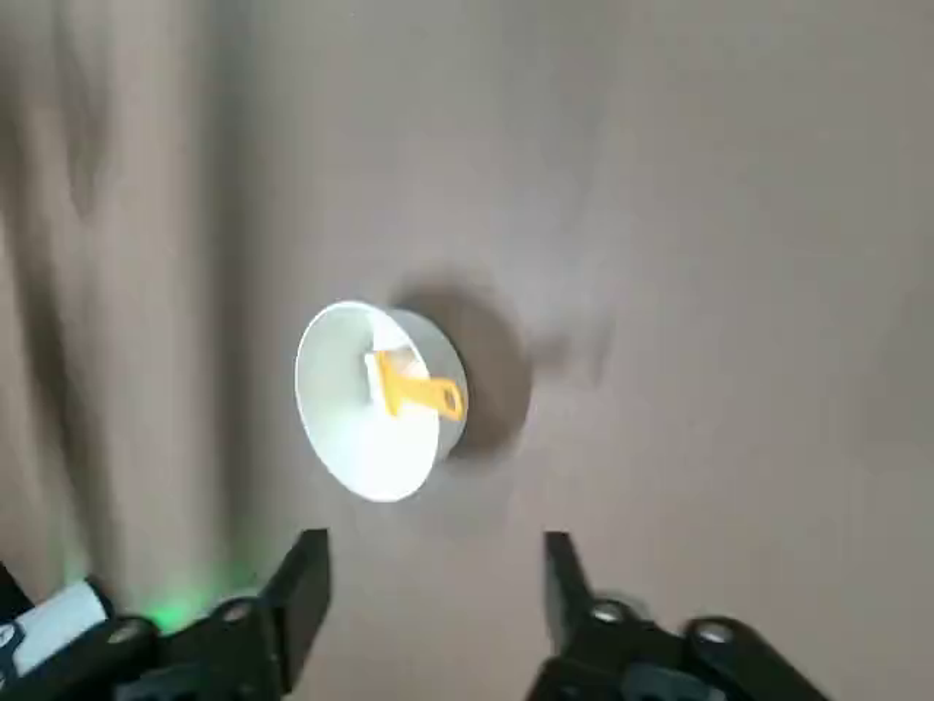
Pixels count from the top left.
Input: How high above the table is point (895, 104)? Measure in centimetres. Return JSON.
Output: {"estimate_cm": 0.0}
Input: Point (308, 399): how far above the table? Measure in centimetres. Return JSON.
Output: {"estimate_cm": 4.1}
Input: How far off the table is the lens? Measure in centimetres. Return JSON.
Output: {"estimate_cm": 26.2}
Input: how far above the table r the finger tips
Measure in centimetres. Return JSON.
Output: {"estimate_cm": 15.5}
